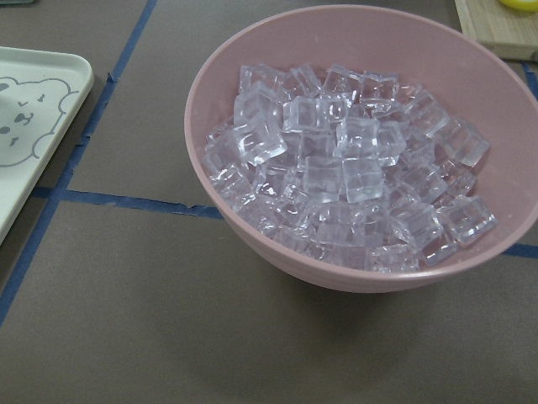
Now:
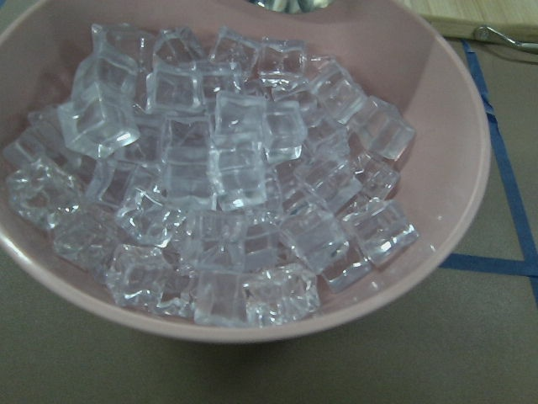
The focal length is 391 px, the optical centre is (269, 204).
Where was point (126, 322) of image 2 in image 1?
[315, 268]
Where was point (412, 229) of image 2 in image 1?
[492, 217]
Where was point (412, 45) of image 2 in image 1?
[488, 76]
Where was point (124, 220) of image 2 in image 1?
[280, 208]
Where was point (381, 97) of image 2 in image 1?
[461, 116]
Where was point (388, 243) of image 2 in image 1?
[473, 229]
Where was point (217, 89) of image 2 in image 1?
[331, 112]
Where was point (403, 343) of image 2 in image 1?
[480, 313]
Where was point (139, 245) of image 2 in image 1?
[290, 225]
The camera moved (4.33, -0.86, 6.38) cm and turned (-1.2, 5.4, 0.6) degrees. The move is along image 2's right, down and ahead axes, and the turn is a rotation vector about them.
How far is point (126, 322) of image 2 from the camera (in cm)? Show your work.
Match in image 1: (315, 268)
Lens distortion: small
Without the rotation = (315, 268) rotated by (1.2, -5.4, -0.6) degrees = (278, 259)
Shift in x = 278 − 126 = 152 px
Pixels from centre = 278 − 269 = 9 px
Depth = (focal length × move right − pixels from centre × move ahead) ÷ shift = (391 × 4.33 − 9 × 6.38) ÷ 152 = (1693.03 − 57.42) ÷ 152 = 1635.61 ÷ 152 = 10.8 cm
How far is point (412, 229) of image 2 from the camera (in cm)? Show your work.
Match in image 1: (492, 217)
Lens distortion: small
Without the rotation = (492, 217) rotated by (1.2, -5.4, -0.6) degrees = (446, 206)
Shift in x = 446 − 412 = 34 px
Pixels from centre = 446 − 269 = 177 px
Depth = (focal length × move right − pixels from centre × move ahead) ÷ shift = (391 × 4.33 − 177 × 6.38) ÷ 34 = (1693.03 − 1129.26) ÷ 34 = 563.77 ÷ 34 = 16.6 cm
